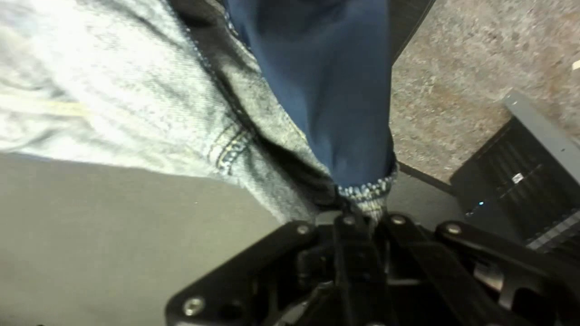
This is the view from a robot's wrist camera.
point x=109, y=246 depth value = 1999 mm
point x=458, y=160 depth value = 1318 mm
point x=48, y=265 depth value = 2206 mm
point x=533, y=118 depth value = 1026 mm
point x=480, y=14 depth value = 1001 mm
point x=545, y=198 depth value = 944 mm
